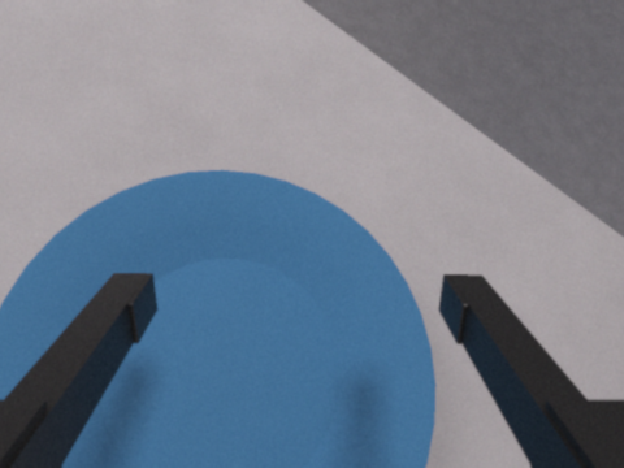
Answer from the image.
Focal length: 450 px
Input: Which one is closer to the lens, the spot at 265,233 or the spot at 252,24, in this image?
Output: spot at 265,233
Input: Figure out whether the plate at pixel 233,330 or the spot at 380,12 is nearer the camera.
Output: plate at pixel 233,330
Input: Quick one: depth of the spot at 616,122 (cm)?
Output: 172.4
